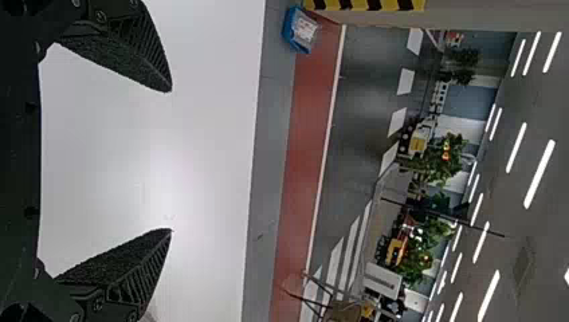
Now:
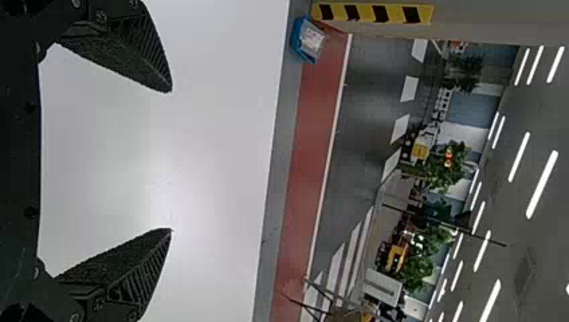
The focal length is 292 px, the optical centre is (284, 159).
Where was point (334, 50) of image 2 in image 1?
[328, 41]
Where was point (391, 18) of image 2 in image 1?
[384, 5]
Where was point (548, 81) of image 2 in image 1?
[544, 70]
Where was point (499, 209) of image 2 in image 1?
[498, 201]
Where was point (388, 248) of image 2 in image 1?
[388, 242]
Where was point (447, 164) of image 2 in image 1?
[445, 156]
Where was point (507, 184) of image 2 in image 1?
[505, 175]
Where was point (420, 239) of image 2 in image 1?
[419, 232]
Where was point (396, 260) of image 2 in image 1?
[396, 254]
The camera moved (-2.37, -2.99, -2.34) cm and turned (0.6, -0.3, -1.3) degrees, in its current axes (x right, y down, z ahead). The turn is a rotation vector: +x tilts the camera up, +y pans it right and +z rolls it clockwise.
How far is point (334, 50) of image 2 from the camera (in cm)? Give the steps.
Same point in image 1: (328, 41)
Lens distortion: small
With the camera's turn undone = (328, 41) rotated by (-0.6, 0.3, 1.3) degrees = (332, 45)
Parallax in y = 45 - 50 = -5 px, too small to triangulate
Depth: about 260.7 cm
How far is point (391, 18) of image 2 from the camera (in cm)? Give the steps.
Same point in image 1: (384, 5)
Lens distortion: small
With the camera's turn undone = (384, 5) rotated by (-0.6, 0.3, 1.3) degrees = (389, 11)
Parallax in y = 11 - 18 = -7 px, too small to triangulate
Depth: about 182.5 cm
